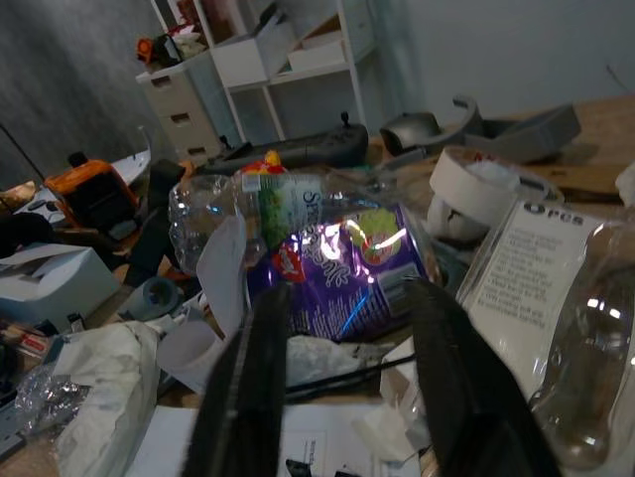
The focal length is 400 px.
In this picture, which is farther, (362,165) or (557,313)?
(362,165)

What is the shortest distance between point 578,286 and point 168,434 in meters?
0.22

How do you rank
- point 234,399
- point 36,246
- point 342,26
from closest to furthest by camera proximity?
point 234,399
point 36,246
point 342,26

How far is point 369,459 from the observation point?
0.17 meters

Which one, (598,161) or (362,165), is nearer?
(598,161)

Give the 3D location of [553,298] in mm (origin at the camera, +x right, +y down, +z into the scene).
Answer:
(105, 29, 178)

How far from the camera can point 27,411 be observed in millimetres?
272

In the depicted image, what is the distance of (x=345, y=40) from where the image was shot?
47.13 inches

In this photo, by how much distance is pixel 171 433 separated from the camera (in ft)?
0.72

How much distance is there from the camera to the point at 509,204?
0.752 ft

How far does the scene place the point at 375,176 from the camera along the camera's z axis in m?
0.40

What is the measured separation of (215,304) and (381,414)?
9.9 centimetres

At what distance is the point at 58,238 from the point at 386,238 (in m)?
0.41

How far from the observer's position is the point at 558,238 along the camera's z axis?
19.8 centimetres

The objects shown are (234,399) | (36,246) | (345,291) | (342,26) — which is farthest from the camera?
(342,26)

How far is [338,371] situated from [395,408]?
0.04 metres

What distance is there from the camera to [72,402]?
0.25m

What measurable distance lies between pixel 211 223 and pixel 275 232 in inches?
1.62

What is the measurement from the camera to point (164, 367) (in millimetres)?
209

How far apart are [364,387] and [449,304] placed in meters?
0.13

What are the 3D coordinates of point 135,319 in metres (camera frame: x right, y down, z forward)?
(-0.153, 0.072, 0.336)

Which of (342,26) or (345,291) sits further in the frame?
(342,26)

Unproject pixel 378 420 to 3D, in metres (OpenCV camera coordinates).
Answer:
(0.028, 0.087, 0.186)
